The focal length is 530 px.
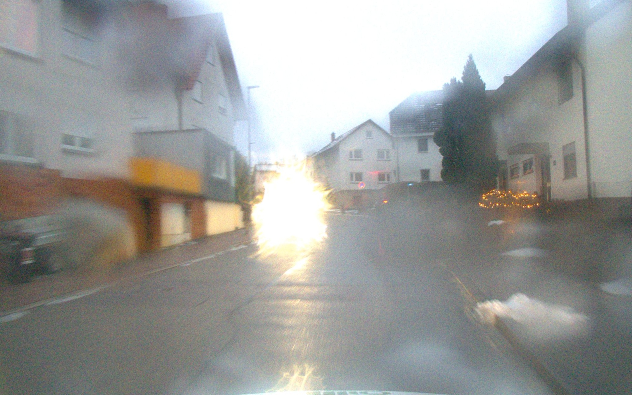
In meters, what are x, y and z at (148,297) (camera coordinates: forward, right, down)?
(8.48, -2.75, 1.57)

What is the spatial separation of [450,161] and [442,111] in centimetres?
243

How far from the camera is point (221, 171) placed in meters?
25.7

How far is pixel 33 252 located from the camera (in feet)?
33.5

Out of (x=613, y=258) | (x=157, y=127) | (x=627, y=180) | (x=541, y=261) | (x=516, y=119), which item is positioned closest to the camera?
(x=541, y=261)

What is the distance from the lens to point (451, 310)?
7150 millimetres

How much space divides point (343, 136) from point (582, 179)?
172 ft

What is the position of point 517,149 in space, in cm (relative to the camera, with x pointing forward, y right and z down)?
(2257, 835, -183)

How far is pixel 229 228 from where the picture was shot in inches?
1024

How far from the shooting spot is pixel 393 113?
4943cm

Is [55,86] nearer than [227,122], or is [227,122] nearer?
[55,86]

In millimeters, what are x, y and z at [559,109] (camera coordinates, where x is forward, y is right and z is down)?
(21114, 9448, -3204)

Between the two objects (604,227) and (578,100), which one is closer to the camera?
(604,227)

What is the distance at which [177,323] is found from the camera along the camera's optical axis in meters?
6.78

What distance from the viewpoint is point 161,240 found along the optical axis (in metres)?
18.1

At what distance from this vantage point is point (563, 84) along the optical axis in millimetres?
21034

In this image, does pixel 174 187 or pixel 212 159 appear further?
pixel 212 159

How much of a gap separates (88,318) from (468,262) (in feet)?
25.2

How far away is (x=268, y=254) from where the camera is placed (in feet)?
51.1

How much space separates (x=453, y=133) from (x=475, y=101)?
178 cm

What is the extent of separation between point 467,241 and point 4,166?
41.5 ft

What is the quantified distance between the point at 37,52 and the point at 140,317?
9.70m

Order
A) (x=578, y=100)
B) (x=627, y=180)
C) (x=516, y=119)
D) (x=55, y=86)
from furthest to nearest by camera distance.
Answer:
(x=516, y=119) → (x=578, y=100) → (x=627, y=180) → (x=55, y=86)
